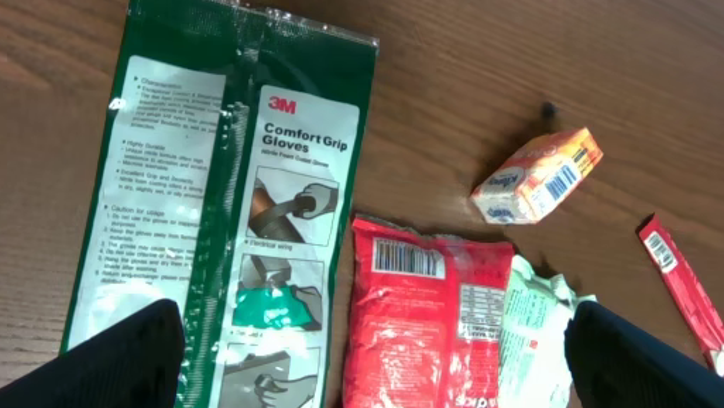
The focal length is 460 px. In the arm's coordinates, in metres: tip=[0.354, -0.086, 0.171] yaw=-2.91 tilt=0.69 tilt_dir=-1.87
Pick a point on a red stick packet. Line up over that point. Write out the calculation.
Red stick packet: at (693, 302)
Spot straight below the gripper: (249, 263)
Error right in the picture ~ 0.363 m
Error up in the picture ~ -0.043 m
Picture right, in the arm's axes = (cos(yaw), sin(yaw)) = (cos(-2.91), sin(-2.91)) = (-0.973, -0.230)
Picture up, in the arm's axes = (-sin(yaw), cos(yaw)) = (0.230, -0.973)
Move = error right * picture right + error up * picture up = 0.363 * (-0.973, -0.230) + (-0.043) * (0.230, -0.973) = (-0.363, -0.042) m
New position = tip + move = (0.354, -0.086) + (-0.363, -0.042) = (-0.009, -0.128) m
Distance to move = sqrt((-0.363)**2 + (-0.042)**2) = 0.365 m
Lined up to begin with (within 0.02 m)? 0.365 >= 0.02, so no
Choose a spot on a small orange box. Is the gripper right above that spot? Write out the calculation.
Small orange box: at (545, 170)
Spot straight below the gripper: (249, 263)
Error right in the picture ~ 0.169 m
Error up in the picture ~ 0.055 m
Picture right, in the arm's axes = (cos(yaw), sin(yaw)) = (cos(-2.91), sin(-2.91)) = (-0.973, -0.230)
Picture up, in the arm's axes = (-sin(yaw), cos(yaw)) = (0.230, -0.973)
Move = error right * picture right + error up * picture up = 0.169 * (-0.973, -0.230) + 0.055 * (0.230, -0.973) = (-0.152, -0.092) m
New position = tip + move = (0.354, -0.086) + (-0.152, -0.092) = (0.202, -0.178) m
Distance to move = sqrt((-0.152)**2 + (-0.092)**2) = 0.178 m
Lined up (within 0.02 m)? 0.178 >= 0.02, so no
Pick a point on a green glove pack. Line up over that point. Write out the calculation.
Green glove pack: at (242, 92)
Spot straight below the gripper: (249, 263)
Error right in the picture ~ -0.008 m
Error up in the picture ~ 0.093 m
Picture right, in the arm's axes = (cos(yaw), sin(yaw)) = (cos(-2.91), sin(-2.91)) = (-0.973, -0.230)
Picture up, in the arm's axes = (-sin(yaw), cos(yaw)) = (0.230, -0.973)
Move = error right * picture right + error up * picture up = -0.008 * (-0.973, -0.230) + 0.093 * (0.230, -0.973) = (0.029, -0.089) m
New position = tip + move = (0.354, -0.086) + (0.029, -0.089) = (0.383, -0.175) m
Distance to move = sqrt(0.029**2 + (-0.089)**2) = 0.094 m
Lined up to begin with (within 0.02 m)? 0.094 >= 0.02, so no
